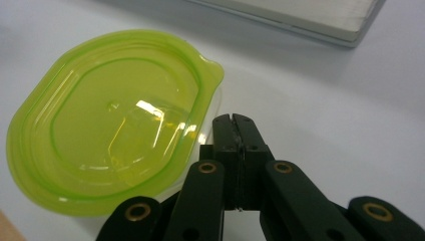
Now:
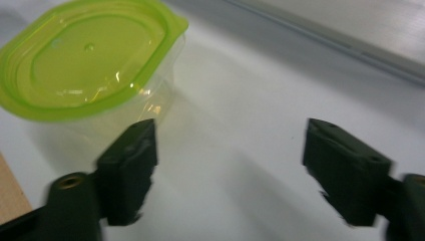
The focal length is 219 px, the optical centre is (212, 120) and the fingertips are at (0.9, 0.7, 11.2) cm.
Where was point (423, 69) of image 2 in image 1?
[346, 33]
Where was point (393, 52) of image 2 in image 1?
[320, 22]
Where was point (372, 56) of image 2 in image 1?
[301, 28]
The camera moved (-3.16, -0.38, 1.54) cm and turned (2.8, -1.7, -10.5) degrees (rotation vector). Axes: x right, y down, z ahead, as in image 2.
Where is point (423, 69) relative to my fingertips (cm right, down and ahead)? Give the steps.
Same point in image 1: (346, 33)
Lens distortion: small
Corrected for the turn = (346, 33) rotated by (-2.8, 1.7, 10.5) degrees = (366, 70)
Parallax in x = 366 − 423 = -57 px
Pixels from centre = 366 − 212 = 154 px
Depth = (focal length × move right − pixels from centre × move ahead) ÷ parallax = (219 × (-3.16) − 154 × 1.54) ÷ (-57) = (-692.04 − 237.16) ÷ (-57) = -929.2 ÷ (-57) = 16.3 cm
Right of the camera ≈ 15.9 cm
Down from the camera ≈ -3.8 cm
Offset = (right, down, depth) − fingertips = (15.9, -3.8, 16.3) − (0.9, 0.7, 11.2) = (15.0, -4.5, 5.1) cm
Would closing now pinch that exact spot? no
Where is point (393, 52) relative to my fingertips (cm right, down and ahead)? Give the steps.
Same point in image 1: (320, 22)
Lens distortion: small
Corrected for the turn = (320, 22) rotated by (-2.8, 1.7, 10.5) degrees = (341, 55)
Parallax in x = 341 − 393 = -52 px
Pixels from centre = 341 − 212 = 129 px
Depth = (focal length × move right − pixels from centre × move ahead) ÷ parallax = (219 × (-3.16) − 129 × 1.54) ÷ (-52) = (-692.04 − 198.66) ÷ (-52) = -890.7 ÷ (-52) = 17.1 cm
Right of the camera ≈ 14.3 cm
Down from the camera ≈ -5.3 cm
Offset = (right, down, depth) − fingertips = (14.3, -5.3, 17.1) − (0.9, 0.7, 11.2) = (13.4, -6.0, 5.9) cm
Would closing now pinch that exact spot? no
